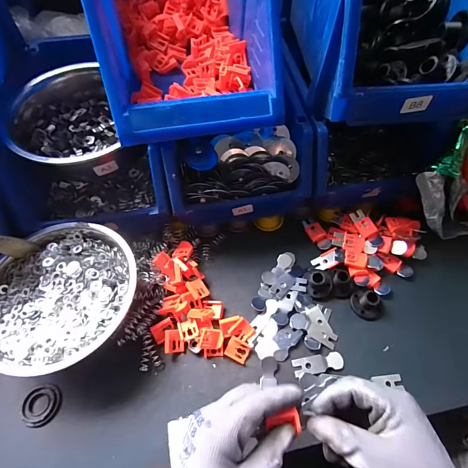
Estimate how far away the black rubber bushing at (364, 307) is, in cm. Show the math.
Edge pixels: (350, 305), (383, 305)
Actual size ≈ 4.5 cm
Apparent size = 383 − 350 = 33 px
Focal length ≈ 290 px
Depth = focal length × actual size / apparent size = 290 × 4.5 / 33 = 39.5 cm
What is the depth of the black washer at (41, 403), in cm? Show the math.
Edge pixels: (41, 385), (41, 427)
Actual size ≈ 4.9 cm
Apparent size = 427 − 385 = 42 px
Depth = focal length × actual size / apparent size = 290 × 4.9 / 42 = 33.8 cm
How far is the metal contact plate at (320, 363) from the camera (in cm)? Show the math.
Edge pixels: (294, 369), (343, 359)
Actual size ≈ 6.3 cm
Apparent size = √((343 − 294)² + (369 − 359)²) = 50 px
Depth = focal length × actual size / apparent size = 290 × 6.3 / 50 = 36.5 cm
